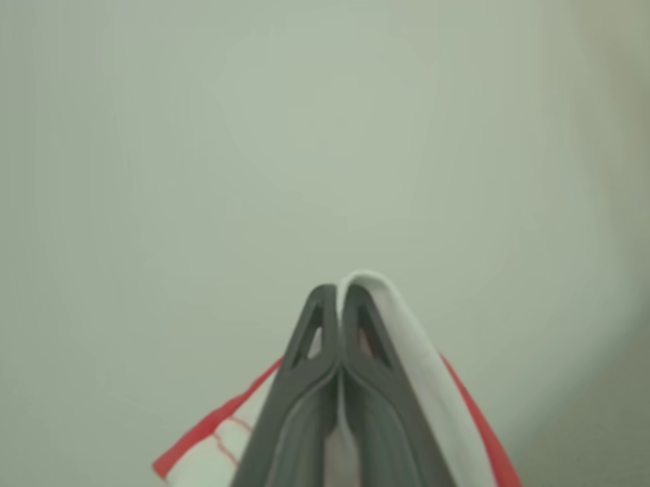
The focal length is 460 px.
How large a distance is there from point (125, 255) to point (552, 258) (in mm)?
800

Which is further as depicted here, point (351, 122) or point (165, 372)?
point (351, 122)

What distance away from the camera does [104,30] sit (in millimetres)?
625

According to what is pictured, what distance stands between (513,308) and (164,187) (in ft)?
2.17

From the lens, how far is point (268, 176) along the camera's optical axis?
0.70 m

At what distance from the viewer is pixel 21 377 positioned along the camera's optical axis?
547 millimetres

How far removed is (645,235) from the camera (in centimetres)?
107.6

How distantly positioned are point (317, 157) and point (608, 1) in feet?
3.21

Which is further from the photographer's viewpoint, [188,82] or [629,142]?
[629,142]

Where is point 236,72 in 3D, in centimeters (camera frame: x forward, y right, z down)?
(70.0, -13.3, -26.0)

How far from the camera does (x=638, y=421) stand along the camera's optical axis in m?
0.62

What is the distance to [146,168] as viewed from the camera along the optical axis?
2.071 ft

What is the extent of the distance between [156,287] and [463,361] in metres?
0.53

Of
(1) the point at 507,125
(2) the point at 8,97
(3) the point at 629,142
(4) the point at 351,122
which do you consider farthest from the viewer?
(3) the point at 629,142

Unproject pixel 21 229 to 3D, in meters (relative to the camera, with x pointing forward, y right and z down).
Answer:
(0.562, -0.363, -0.017)

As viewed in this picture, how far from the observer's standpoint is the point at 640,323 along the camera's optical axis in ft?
3.38

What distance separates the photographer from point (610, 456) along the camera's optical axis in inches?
23.09

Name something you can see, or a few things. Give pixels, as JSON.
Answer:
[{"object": "white band", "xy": [418, 367]}]
